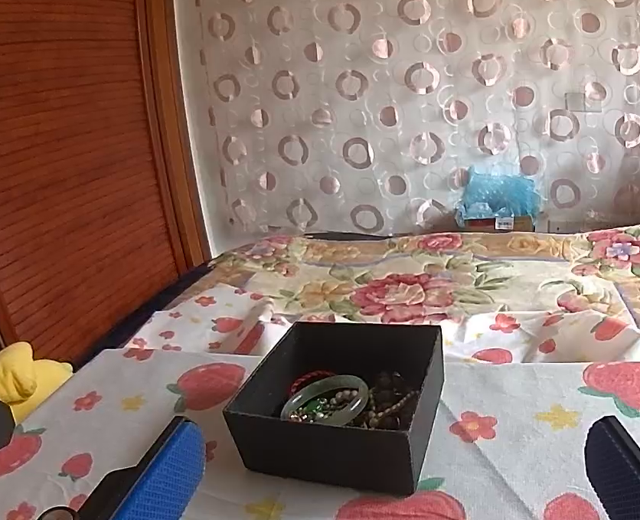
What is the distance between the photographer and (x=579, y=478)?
0.800ft

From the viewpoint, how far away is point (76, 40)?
1.015 m

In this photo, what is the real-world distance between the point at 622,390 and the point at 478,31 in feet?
6.218

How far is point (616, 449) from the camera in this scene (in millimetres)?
78

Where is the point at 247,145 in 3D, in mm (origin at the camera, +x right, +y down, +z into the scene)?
(-371, -568, 2302)

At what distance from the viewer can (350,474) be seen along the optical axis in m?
0.278

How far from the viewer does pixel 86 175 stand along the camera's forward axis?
1097mm

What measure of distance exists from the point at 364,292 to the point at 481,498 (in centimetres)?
98.9

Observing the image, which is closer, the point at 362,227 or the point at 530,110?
the point at 530,110

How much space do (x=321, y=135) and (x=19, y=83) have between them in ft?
4.904

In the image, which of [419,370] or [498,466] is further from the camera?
[419,370]

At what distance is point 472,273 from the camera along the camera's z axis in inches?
48.13

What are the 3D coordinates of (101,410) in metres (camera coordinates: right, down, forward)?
(-0.224, 0.143, 0.420)

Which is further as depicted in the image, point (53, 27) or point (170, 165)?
point (170, 165)

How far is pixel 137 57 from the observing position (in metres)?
1.251

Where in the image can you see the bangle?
[324,394]

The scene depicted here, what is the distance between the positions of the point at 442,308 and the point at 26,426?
0.906 m

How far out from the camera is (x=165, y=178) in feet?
4.656
